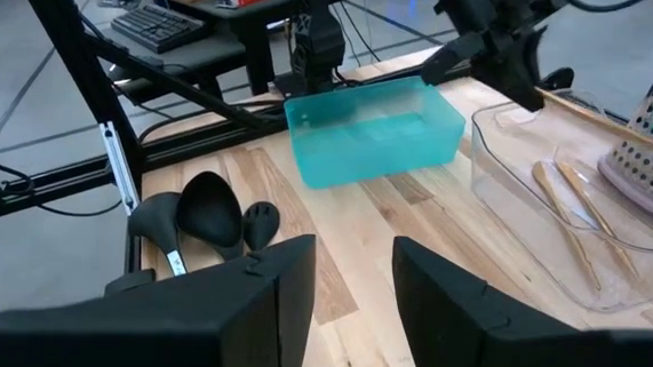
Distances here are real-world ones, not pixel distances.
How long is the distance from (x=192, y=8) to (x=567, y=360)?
120.6cm

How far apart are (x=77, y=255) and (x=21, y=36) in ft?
16.201

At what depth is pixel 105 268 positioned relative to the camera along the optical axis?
68.55 inches

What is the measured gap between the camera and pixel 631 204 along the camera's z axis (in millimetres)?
469

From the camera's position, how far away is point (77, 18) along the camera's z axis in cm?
50.1

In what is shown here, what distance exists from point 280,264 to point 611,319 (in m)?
0.416

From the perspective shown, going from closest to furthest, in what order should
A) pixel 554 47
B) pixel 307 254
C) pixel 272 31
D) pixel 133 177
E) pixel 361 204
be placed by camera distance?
pixel 307 254 < pixel 361 204 < pixel 133 177 < pixel 272 31 < pixel 554 47

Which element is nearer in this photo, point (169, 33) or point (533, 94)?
point (533, 94)

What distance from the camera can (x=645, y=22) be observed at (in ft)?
10.988

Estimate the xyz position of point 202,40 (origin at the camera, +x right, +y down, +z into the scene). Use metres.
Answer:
(-0.340, -0.393, 1.014)

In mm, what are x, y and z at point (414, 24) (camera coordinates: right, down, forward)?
(924, -1672, 3925)

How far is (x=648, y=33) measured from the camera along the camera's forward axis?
3148 millimetres

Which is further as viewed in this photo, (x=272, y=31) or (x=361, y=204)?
(x=272, y=31)

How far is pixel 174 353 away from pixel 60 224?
251.1 centimetres

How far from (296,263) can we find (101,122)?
631 mm

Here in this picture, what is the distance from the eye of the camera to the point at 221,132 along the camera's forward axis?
0.712 metres

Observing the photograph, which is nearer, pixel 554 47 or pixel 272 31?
pixel 272 31

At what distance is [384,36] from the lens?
12.393ft

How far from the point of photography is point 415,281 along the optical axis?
0.085 meters

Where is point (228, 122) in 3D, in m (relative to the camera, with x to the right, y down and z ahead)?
(-0.190, -0.117, 0.712)

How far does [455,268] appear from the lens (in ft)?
0.269

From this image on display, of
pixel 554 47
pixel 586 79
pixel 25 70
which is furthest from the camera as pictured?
pixel 25 70

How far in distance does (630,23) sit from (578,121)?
3.829 meters
